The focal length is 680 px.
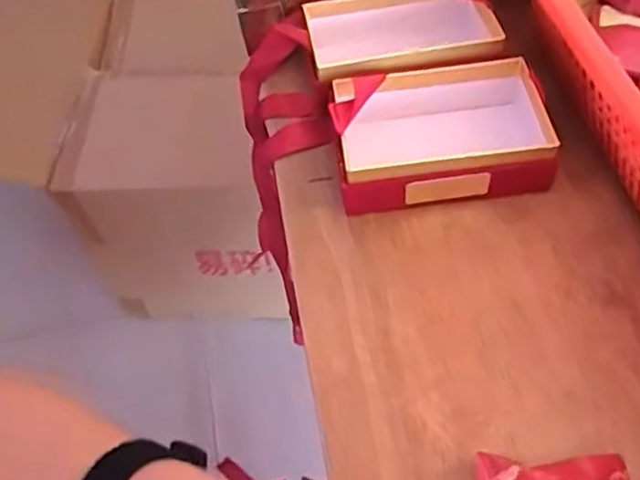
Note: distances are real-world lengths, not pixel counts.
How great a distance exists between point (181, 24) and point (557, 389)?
1.196 meters

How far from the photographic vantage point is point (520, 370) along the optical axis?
393mm

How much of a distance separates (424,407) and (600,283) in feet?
0.446

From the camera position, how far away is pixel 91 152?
99.1cm

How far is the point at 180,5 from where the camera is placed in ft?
4.405

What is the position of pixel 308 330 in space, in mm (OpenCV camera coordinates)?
(-7, 56, 422)

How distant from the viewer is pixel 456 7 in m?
0.529

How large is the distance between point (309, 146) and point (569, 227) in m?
0.191

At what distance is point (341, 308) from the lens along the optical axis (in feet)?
1.396

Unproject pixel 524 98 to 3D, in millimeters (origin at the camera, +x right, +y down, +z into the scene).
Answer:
(152, -105, 506)

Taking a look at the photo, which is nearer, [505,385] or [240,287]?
[505,385]

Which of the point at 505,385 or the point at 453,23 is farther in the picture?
the point at 453,23

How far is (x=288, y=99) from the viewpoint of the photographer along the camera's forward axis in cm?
53.4

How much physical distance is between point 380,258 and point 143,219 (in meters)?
0.648

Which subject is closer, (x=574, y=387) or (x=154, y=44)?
(x=574, y=387)

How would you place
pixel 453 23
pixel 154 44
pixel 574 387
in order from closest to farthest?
1. pixel 574 387
2. pixel 453 23
3. pixel 154 44

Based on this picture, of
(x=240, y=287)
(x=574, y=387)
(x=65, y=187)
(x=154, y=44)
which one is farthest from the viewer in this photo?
(x=154, y=44)

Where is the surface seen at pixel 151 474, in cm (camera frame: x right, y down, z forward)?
(-6.6, 9.2, 26.9)

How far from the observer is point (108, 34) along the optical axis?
141.9 centimetres

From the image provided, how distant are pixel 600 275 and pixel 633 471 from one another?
0.119 m

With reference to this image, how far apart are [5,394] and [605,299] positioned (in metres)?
0.338

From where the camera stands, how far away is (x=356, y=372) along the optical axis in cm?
40.1

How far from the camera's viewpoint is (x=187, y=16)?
1358 millimetres
